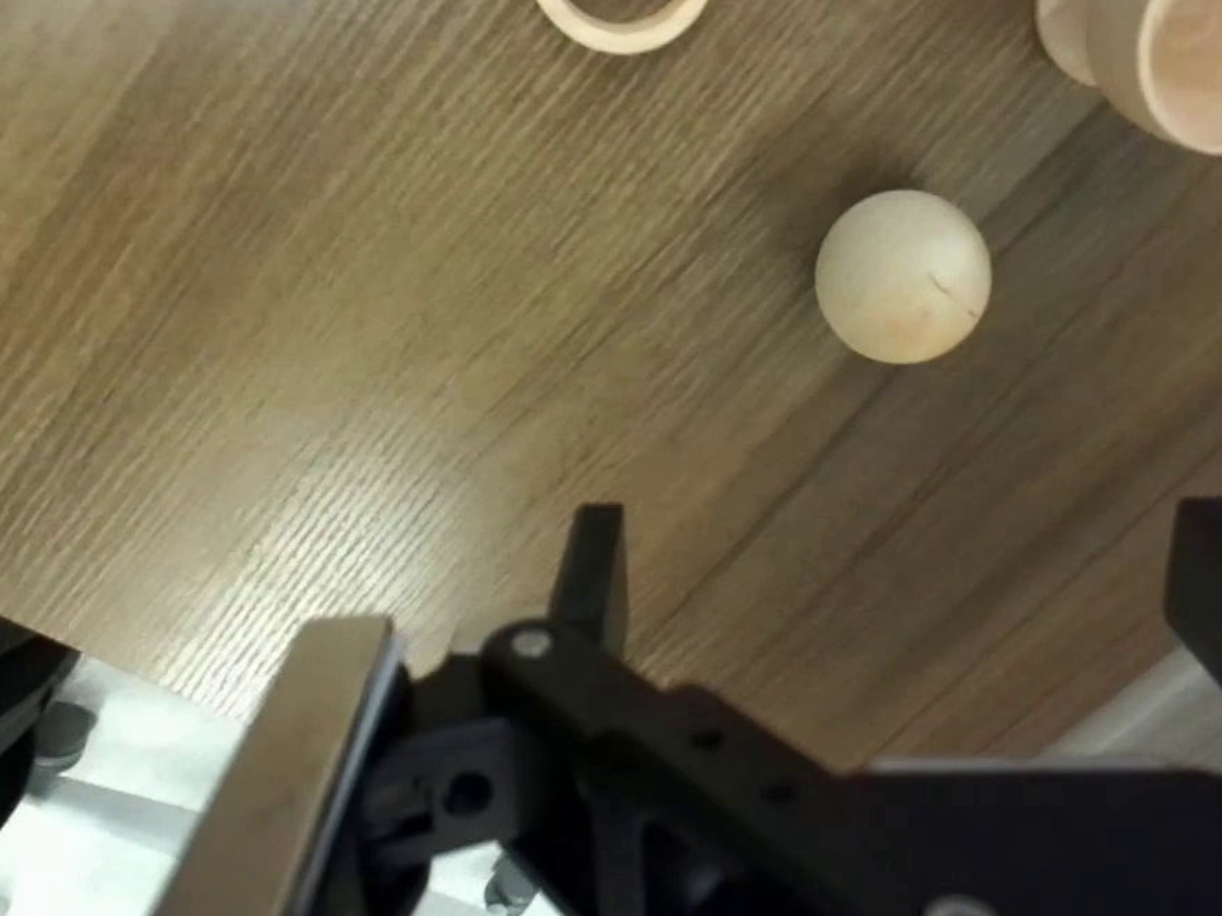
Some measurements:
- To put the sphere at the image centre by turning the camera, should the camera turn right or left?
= right
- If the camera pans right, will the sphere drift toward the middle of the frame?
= yes
